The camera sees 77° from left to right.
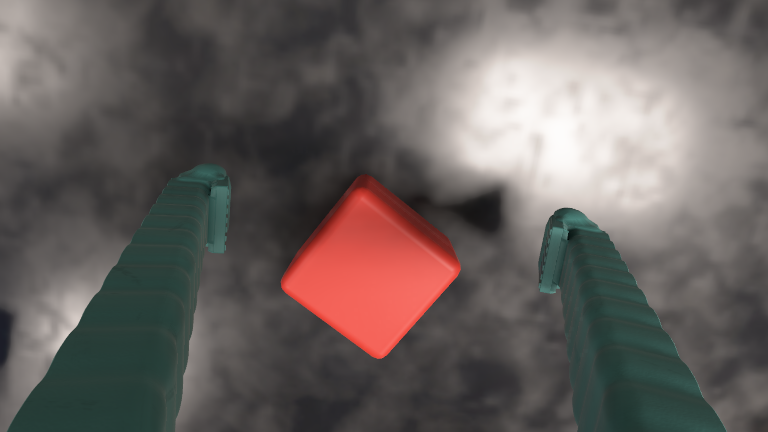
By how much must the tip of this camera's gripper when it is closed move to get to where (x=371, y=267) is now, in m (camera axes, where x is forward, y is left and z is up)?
(0.010, 0.010, -0.029)

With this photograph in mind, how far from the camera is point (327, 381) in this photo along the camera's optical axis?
16.14 inches

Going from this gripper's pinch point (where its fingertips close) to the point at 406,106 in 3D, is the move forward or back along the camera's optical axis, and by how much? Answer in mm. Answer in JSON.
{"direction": "forward", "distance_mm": 55}

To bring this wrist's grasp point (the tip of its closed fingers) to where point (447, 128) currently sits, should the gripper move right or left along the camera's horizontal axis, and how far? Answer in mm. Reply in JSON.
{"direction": "right", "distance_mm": 45}

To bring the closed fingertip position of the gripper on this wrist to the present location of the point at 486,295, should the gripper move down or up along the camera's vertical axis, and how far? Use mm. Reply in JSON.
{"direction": "down", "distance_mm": 60}

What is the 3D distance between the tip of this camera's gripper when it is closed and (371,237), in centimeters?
1.5

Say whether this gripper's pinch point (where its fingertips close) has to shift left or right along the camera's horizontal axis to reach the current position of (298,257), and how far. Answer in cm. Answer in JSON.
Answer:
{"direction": "left", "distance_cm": 5.8}

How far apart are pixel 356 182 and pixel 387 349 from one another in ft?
0.38

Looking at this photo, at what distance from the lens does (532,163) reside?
0.37 metres

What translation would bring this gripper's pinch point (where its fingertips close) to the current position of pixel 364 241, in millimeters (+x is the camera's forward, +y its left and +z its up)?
(6, 14, -12)

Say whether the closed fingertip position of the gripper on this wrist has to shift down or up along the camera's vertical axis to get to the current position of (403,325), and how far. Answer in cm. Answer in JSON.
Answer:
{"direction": "down", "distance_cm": 6.9}

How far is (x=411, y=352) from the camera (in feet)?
1.32

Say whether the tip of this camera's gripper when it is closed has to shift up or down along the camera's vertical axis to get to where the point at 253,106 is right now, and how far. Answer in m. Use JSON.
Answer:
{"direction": "up", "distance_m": 0.085}

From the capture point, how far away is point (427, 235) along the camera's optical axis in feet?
1.04

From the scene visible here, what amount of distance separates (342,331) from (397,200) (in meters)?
0.10

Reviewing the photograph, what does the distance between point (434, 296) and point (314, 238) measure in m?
0.09

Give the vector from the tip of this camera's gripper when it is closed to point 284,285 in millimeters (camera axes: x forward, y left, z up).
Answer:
(15, 67, -41)

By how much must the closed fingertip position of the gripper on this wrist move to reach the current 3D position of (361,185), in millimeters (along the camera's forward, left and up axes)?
(10, 16, 24)

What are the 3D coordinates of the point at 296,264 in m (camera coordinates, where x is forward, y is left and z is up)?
(0.316, 0.057, -0.032)

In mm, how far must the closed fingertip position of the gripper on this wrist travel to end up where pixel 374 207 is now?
12
